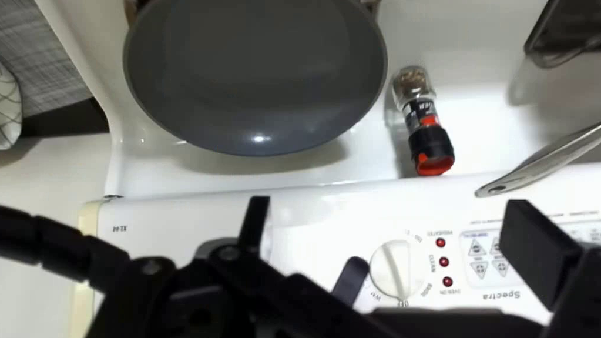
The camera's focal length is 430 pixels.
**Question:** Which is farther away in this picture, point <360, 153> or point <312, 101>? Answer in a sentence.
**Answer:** Measured from the camera, the farther of point <360, 153> and point <312, 101> is point <360, 153>.

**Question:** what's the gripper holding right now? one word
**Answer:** Nothing

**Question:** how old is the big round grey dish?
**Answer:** I can't tell its age from a photo.

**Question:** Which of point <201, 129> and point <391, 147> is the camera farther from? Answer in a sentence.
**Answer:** Of point <201, 129> and point <391, 147>, the one sitting further away is point <391, 147>.

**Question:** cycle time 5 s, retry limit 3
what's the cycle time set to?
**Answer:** The cycle time is 5 s.

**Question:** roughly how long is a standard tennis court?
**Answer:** About 23.8 metres (78 feet)

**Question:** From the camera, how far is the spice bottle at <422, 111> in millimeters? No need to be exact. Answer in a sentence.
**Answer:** Along the camera's viewing axis, the spice bottle at <422, 111> is 435 mm out.

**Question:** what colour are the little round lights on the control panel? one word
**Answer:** Red

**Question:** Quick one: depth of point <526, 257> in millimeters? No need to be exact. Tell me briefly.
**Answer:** Point <526, 257> sits 140 mm from the camera.

